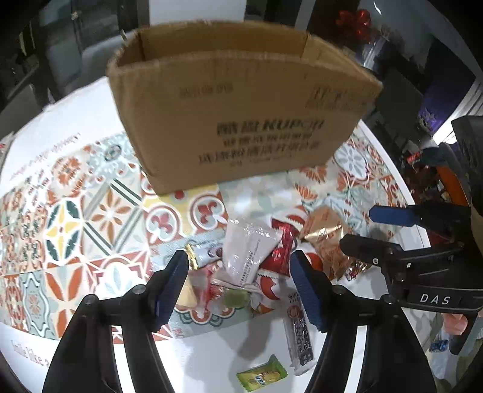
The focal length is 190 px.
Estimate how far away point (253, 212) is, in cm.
20.3
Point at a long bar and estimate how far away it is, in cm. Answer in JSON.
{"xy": [299, 336], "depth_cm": 14.0}
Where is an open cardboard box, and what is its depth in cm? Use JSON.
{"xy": [241, 100], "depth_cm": 10.9}
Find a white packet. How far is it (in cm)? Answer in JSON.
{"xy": [247, 251], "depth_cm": 15.7}
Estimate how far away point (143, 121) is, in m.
0.098
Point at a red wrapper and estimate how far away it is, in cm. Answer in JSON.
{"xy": [282, 245], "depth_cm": 17.2}
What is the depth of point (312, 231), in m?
0.173
